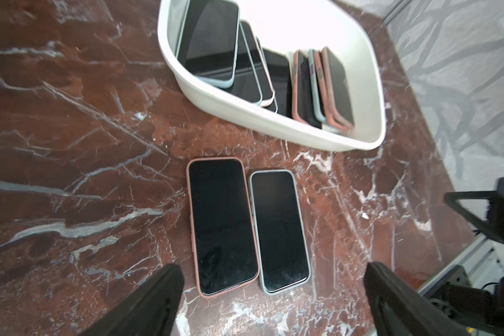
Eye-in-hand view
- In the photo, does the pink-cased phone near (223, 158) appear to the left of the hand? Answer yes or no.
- Yes
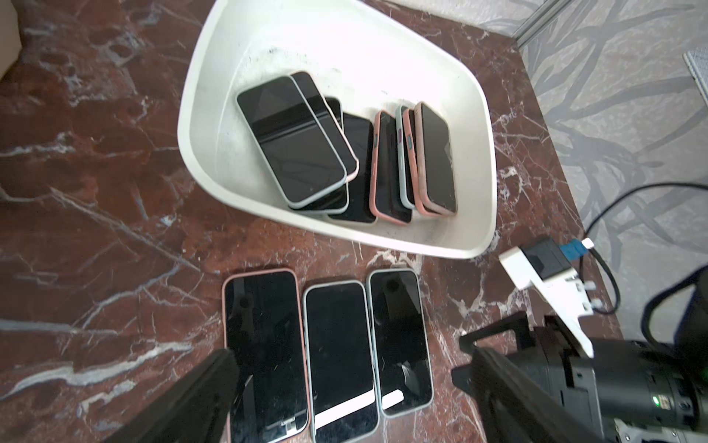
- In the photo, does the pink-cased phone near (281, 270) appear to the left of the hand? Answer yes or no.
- Yes
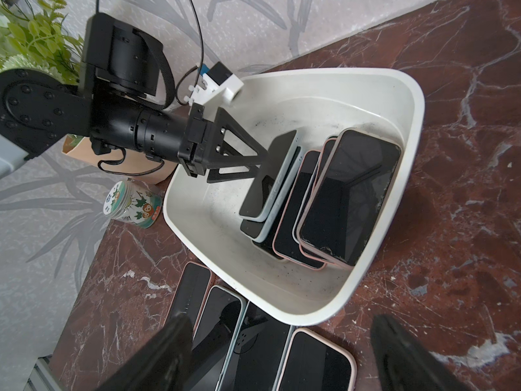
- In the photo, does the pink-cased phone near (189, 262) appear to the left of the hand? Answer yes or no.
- Yes
